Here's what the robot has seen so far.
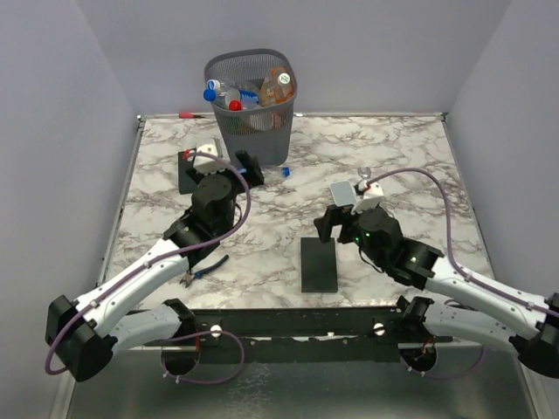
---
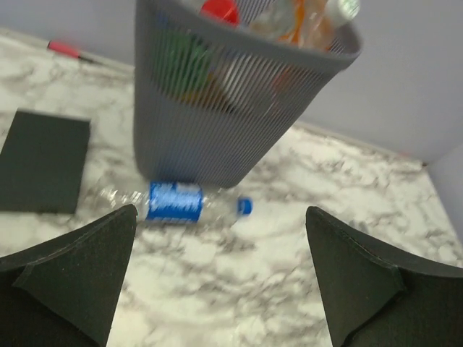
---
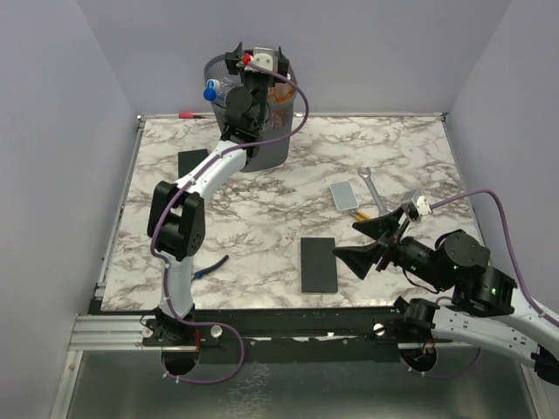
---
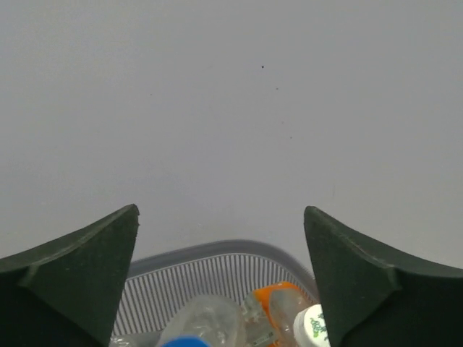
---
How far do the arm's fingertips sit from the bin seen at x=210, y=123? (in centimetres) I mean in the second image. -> 20.7 cm.
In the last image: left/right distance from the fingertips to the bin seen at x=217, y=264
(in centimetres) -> 1.3 cm left.
